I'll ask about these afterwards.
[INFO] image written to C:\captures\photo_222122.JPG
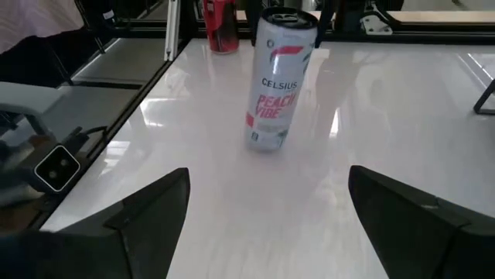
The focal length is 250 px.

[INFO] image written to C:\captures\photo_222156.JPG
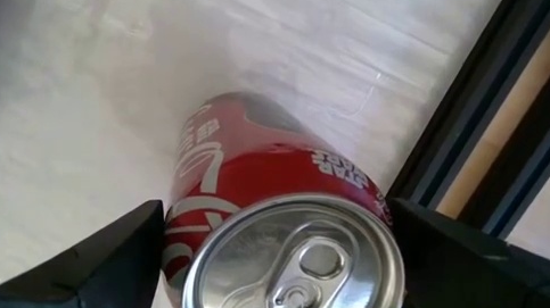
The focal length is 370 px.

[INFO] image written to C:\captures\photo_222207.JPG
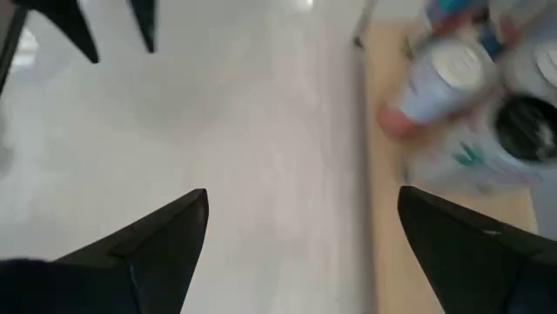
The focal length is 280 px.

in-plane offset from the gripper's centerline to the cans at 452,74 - right by 140 millimeters, up by 37 millimeters
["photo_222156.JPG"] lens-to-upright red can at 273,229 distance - 85 millimeters
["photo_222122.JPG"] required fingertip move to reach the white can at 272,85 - right by 15 millimeters, up by 17 millimeters, forward by 160 millimeters
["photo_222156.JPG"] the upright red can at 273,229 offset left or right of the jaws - left by 4 millimeters
